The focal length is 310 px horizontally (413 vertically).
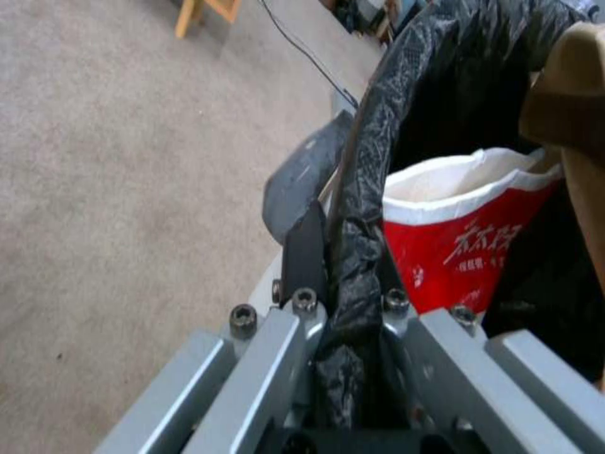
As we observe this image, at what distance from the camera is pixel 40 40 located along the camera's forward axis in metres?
0.714

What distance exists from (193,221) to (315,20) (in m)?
2.082

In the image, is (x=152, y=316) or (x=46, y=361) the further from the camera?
(x=152, y=316)

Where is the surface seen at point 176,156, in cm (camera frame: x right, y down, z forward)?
(-33.0, -13.7, 79.6)

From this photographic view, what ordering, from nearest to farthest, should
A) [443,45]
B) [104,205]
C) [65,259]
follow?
[443,45]
[65,259]
[104,205]

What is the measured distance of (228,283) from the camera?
703mm

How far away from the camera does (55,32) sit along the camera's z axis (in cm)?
75.6

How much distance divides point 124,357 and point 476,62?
0.573 metres

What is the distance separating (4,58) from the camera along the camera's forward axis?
0.638 metres

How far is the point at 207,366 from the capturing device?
0.069 meters

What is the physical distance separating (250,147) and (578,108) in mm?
965

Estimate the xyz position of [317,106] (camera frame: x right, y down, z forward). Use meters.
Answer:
(0.075, -0.456, 1.548)

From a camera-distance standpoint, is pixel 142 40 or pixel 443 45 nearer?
pixel 443 45

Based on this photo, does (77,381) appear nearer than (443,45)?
No

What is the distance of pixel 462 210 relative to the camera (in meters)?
0.120

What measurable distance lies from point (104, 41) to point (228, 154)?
0.407 m

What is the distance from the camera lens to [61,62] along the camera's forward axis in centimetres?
71.9

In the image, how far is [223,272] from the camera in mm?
709

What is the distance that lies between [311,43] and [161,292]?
69.02 inches

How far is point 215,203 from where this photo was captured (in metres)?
0.802

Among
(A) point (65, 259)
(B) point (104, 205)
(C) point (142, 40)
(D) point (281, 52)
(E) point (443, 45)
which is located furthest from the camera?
(D) point (281, 52)

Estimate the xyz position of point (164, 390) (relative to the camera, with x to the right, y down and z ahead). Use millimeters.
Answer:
(-28, 25, 62)

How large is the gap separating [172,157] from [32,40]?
1.179 feet
